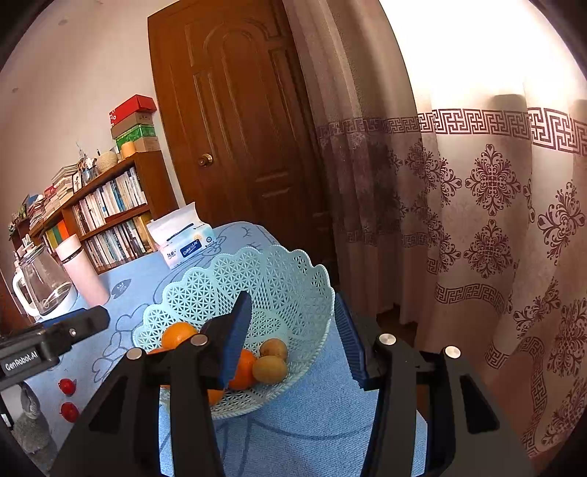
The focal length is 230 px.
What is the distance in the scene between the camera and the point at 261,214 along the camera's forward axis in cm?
120.2

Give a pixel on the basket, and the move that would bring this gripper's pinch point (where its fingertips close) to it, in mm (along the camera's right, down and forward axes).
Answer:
(279, 272), offset (-15, 1, 138)

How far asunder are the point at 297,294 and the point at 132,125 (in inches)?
47.11

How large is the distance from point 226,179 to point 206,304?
97.2 cm

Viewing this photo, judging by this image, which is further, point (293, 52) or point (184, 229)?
point (293, 52)

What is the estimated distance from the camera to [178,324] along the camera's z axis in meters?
0.199

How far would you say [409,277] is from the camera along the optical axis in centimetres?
77.1

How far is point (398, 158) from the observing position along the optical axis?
61.6cm

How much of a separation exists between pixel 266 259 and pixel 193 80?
1.171m

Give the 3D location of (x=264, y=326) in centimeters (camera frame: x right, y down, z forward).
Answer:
(-2.9, 9.4, 23.4)

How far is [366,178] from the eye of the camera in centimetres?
68.9

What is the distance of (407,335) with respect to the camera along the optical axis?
2.690ft

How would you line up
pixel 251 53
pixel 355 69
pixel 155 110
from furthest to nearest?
pixel 155 110 → pixel 251 53 → pixel 355 69

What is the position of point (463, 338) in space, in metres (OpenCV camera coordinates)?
(0.486, 0.276, 0.451)

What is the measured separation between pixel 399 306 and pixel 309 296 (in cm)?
86.9

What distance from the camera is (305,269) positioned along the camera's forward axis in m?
0.238

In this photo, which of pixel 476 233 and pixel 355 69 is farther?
pixel 355 69

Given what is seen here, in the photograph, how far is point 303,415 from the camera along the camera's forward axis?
13.5 centimetres
